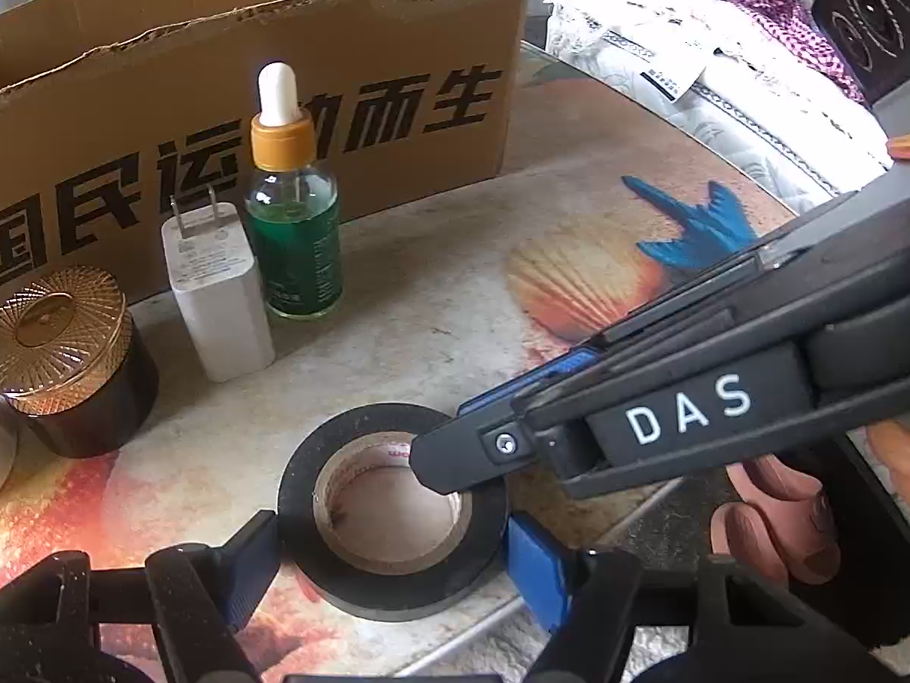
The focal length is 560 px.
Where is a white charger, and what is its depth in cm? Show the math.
Position in the image: (209, 258)
Edges: (175, 298), (257, 271)
Size in pixels = √((257 − 175)² + (298 − 271)²) = 86 px
Physical size ≈ 2.8 cm
Distance from the camera = focal length × physical size / size in pixels = 560 × 2.8 / 86 = 18.2 cm
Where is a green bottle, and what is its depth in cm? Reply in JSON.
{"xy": [293, 197], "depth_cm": 18.0}
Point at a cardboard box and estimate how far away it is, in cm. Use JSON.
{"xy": [30, 146], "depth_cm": 14.8}
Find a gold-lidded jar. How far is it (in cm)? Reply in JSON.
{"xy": [63, 350], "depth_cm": 15.9}
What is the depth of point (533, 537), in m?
0.126
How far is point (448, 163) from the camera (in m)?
0.260
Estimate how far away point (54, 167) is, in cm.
16.0
